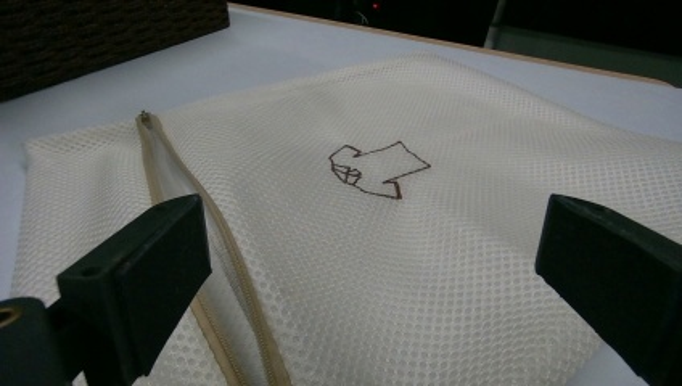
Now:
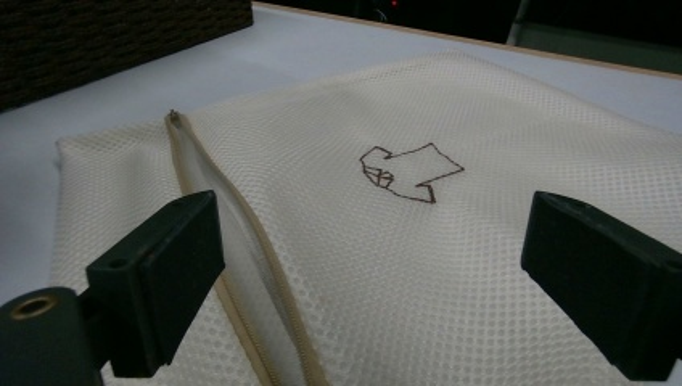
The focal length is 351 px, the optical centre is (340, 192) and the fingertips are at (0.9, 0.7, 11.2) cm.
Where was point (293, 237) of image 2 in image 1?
[257, 232]
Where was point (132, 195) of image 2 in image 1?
[100, 195]
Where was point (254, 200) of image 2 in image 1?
[220, 197]
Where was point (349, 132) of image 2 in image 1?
[320, 131]
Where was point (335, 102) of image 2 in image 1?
[307, 102]
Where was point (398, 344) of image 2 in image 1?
[358, 333]
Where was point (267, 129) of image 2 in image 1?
[238, 129]
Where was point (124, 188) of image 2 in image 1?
[92, 189]
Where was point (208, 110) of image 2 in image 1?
[179, 110]
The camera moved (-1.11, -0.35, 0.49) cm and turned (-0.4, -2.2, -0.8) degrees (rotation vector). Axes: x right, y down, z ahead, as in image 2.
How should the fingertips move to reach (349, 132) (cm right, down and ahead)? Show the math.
Match in image 1: (320, 131)
Lens distortion: small
Without the rotation = (320, 131) rotated by (0.4, 2.2, 0.8) degrees = (334, 128)
Parallax in x = 334 - 349 = -15 px
Pixels from centre = 334 - 340 = -6 px
Depth = (focal length × move right - pixels from centre × move ahead) / parallax = (351 × (-1.11) - (-6) × 0.49) / (-15) = (-389.61 - (-2.94)) / (-15) = -386.67 / (-15) = 25.8 cm
Right of the camera = (x - centre x) × depth / focal length = (349 - 340) × 25.8 / 351 = 0.7 cm
Down from the camera = (y - centre y) × depth / focal length = (132 - 192) × 25.8 / 351 = -4.4 cm
Offset = (right, down, depth) - fingertips = (0.7, -4.4, 25.8) - (0.9, 0.7, 11.2) = (-0.2, -5.1, 14.6) cm
Between the fingers? no
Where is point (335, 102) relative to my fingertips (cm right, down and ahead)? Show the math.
Match in image 1: (307, 102)
Lens distortion: small
Without the rotation = (307, 102) rotated by (0.4, 2.2, 0.8) degrees = (322, 99)
Parallax in x = 322 - 335 = -13 px
Pixels from centre = 322 - 340 = -18 px
Depth = (focal length × move right - pixels from centre × move ahead) / parallax = (351 × (-1.11) - (-18) × 0.49) / (-13) = (-389.61 - (-8.82)) / (-13) = -380.79 / (-13) = 29.3 cm
Right of the camera = (x - centre x) × depth / focal length = (335 - 340) × 29.3 / 351 = -0.4 cm
Down from the camera = (y - centre y) × depth / focal length = (102 - 192) × 29.3 / 351 = -7.5 cm
Offset = (right, down, depth) - fingertips = (-0.4, -7.5, 29.3) - (0.9, 0.7, 11.2) = (-1.3, -8.2, 18.1) cm
Between the fingers? no
